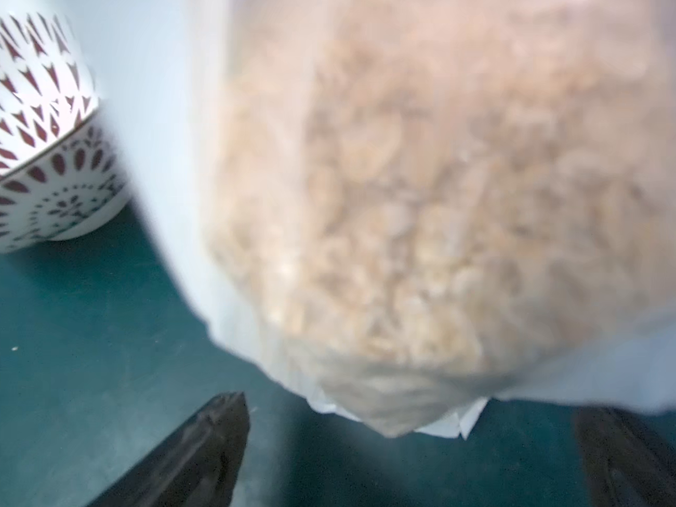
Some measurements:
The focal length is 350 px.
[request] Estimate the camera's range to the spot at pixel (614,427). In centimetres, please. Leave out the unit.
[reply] 7.4
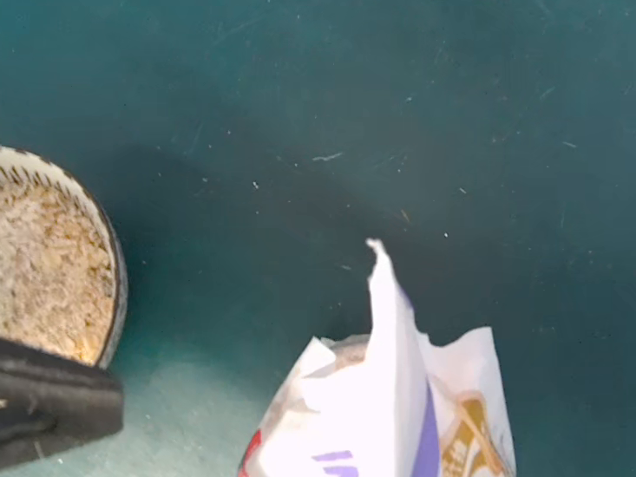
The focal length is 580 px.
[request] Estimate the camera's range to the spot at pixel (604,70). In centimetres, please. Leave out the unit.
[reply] 29.8
